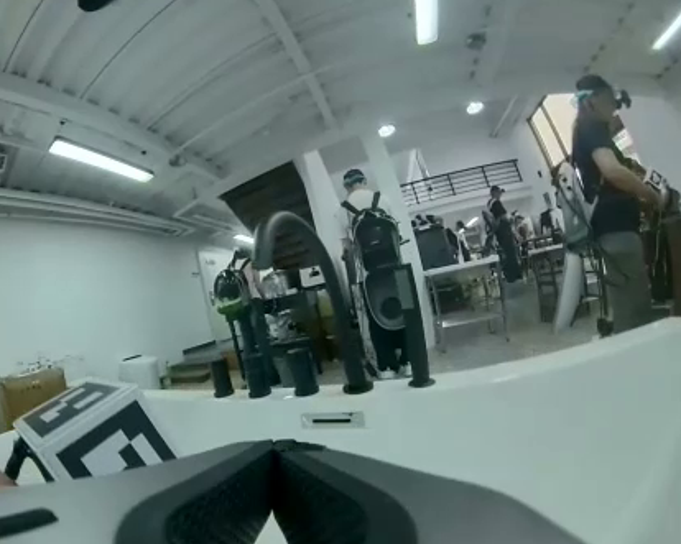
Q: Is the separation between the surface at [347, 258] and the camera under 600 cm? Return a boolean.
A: True
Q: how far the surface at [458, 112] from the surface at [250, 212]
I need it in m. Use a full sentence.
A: The direct distance between the surface at [458, 112] and the surface at [250, 212] works out to 4.780 m.
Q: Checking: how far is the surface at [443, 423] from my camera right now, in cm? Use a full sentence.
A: The surface at [443, 423] sits 33.3 cm from the camera.
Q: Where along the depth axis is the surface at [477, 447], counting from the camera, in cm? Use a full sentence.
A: The camera is separated from the surface at [477, 447] by 31.7 cm.
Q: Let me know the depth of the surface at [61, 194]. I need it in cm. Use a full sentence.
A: Along the camera's viewing axis, the surface at [61, 194] is 190.9 cm out.
